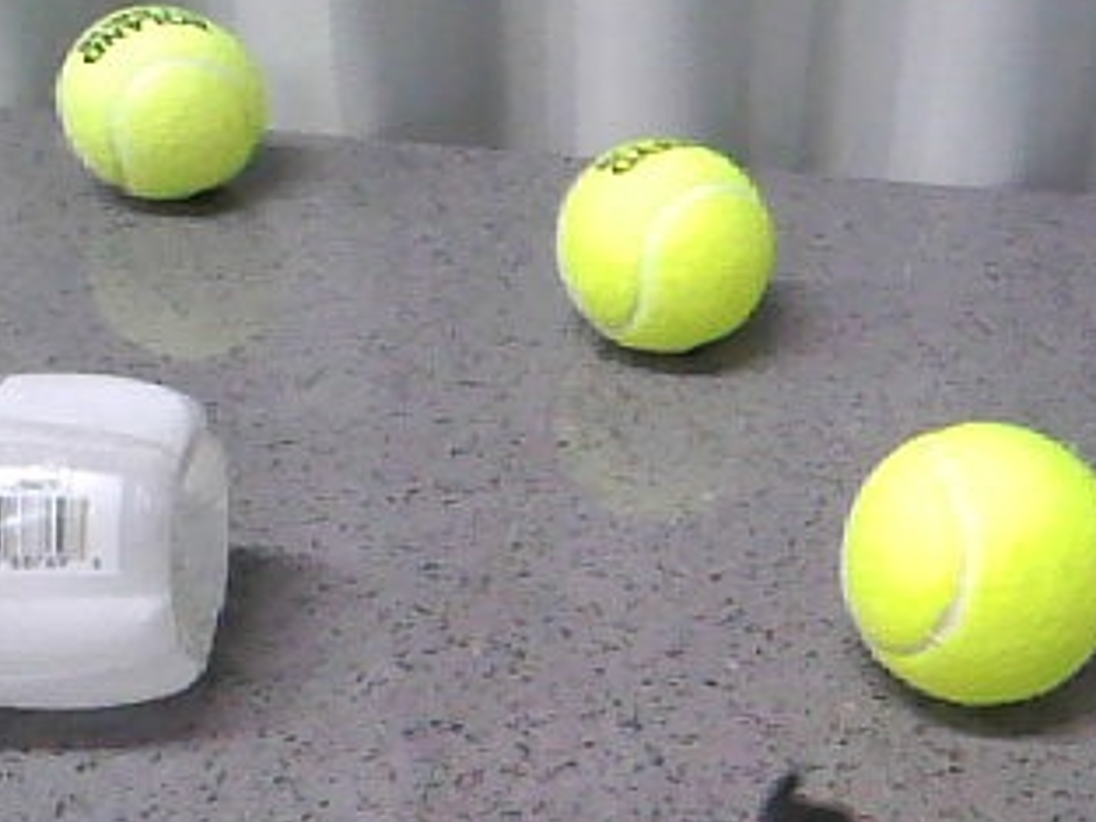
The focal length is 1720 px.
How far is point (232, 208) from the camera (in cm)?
62.4
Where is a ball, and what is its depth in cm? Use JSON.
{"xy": [982, 557], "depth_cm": 37.8}
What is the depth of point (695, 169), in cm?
52.2
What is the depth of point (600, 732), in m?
0.399
